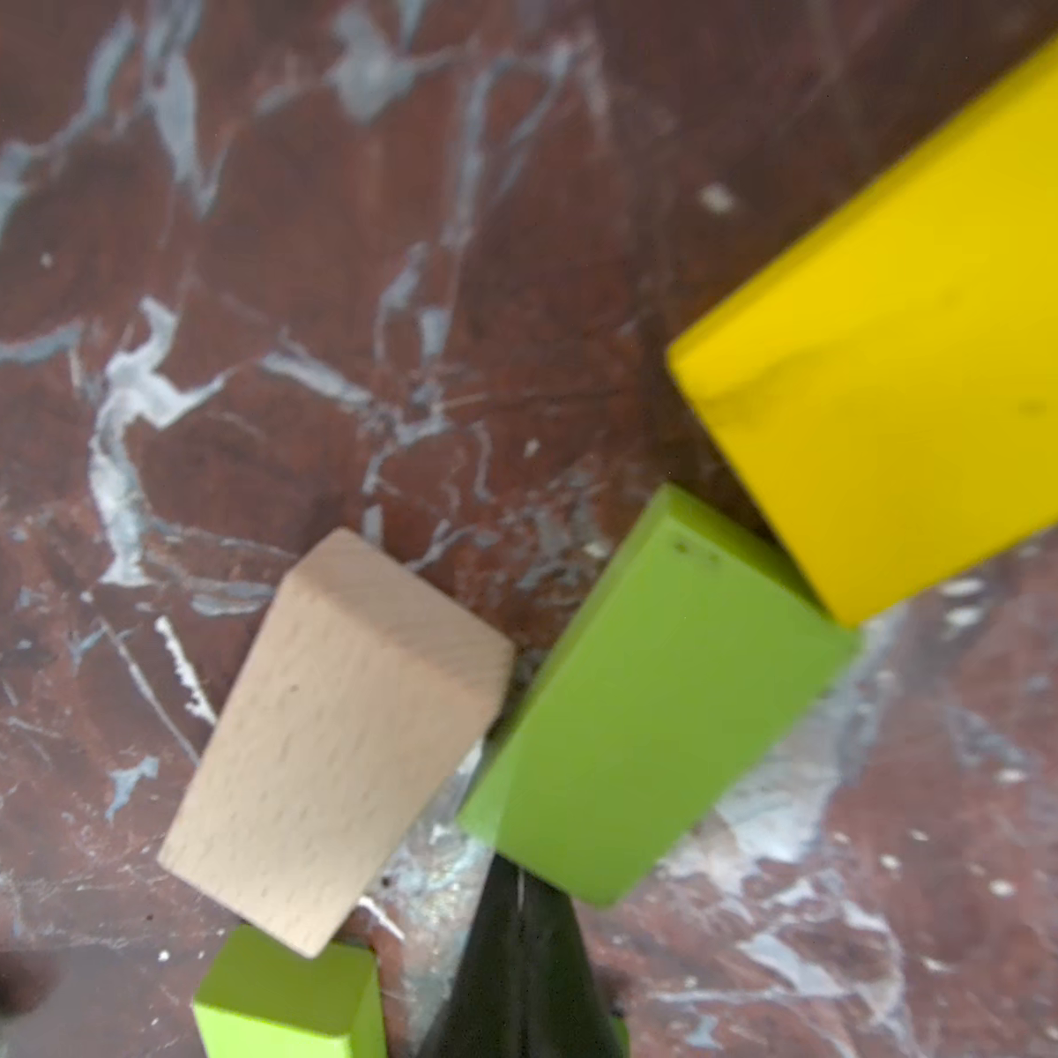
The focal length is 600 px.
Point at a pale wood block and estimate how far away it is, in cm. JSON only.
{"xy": [365, 696], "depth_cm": 7.2}
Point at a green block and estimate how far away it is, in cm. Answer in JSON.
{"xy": [700, 651], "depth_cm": 6.4}
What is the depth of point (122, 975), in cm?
13.5
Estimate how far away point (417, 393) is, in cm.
7.2
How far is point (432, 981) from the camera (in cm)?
11.5
